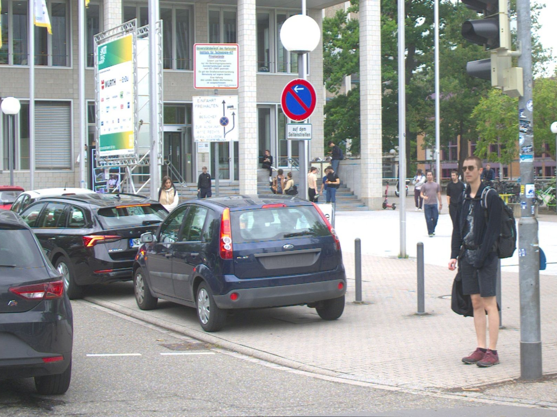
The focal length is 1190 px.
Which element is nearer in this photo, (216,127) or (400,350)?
(400,350)

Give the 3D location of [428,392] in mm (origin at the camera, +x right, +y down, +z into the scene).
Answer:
(1163, 1424, 9272)

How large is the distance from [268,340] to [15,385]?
4.95 metres

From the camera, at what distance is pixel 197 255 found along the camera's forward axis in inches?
516

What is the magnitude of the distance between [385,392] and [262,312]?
4.45 metres

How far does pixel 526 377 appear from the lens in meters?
9.66

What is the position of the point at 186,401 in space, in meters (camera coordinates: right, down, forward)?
(-0.69, 1.44, 8.94)

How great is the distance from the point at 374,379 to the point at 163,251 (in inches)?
208

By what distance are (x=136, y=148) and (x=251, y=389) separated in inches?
846

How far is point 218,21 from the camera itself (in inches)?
2028

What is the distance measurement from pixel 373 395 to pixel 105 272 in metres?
8.02

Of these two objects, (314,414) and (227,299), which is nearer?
(314,414)

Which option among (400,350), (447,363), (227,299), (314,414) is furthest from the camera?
(227,299)

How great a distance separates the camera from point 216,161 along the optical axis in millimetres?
51506

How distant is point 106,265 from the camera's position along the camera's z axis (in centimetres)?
1663

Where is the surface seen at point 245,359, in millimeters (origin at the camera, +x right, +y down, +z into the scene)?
(-320, 1449, 11489)

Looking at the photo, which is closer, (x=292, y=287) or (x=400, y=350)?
(x=400, y=350)

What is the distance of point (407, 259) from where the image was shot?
2519cm

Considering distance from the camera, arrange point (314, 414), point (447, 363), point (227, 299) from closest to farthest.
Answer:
point (314, 414), point (447, 363), point (227, 299)

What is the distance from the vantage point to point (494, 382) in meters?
9.57

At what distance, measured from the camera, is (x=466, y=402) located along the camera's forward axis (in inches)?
350

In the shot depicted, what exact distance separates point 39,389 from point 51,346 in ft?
1.10

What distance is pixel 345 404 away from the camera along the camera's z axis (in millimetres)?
8838
